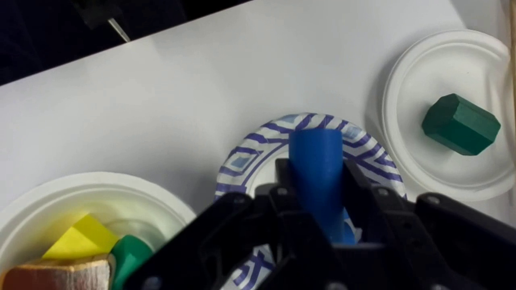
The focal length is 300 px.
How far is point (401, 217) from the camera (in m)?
0.102
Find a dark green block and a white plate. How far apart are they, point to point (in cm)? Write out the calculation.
Dark green block: at (461, 125), depth ≈ 24.4 cm
White plate: at (456, 63), depth ≈ 28.2 cm
Gap in the image plane ≈ 6.6 cm
Depth gap = 28.2 − 24.4 = 3.8 cm
Straight-line distance = √(gap in the image plane² + depth gap²) = √(6.6² + 3.8²) = 7.6 cm
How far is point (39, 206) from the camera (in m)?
0.180
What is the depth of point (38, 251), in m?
0.202
